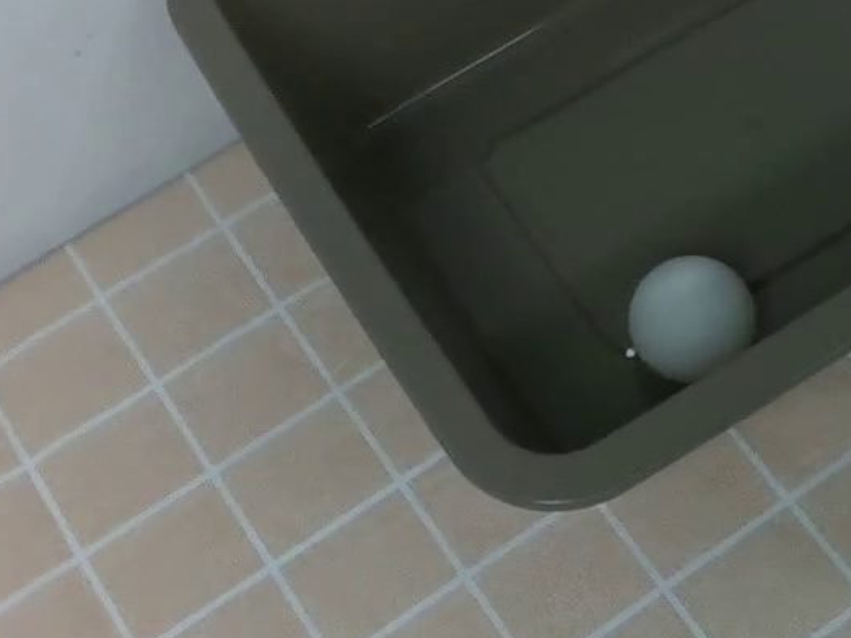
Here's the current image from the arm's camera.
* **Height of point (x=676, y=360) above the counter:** 2.2 centimeters
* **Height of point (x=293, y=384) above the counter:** 0.0 centimeters
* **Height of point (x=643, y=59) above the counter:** 0.0 centimeters
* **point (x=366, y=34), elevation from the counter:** 3.7 centimeters
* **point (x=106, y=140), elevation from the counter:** 2.9 centimeters
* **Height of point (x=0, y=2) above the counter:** 10.2 centimeters
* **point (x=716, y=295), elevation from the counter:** 3.3 centimeters
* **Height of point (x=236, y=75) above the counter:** 9.2 centimeters
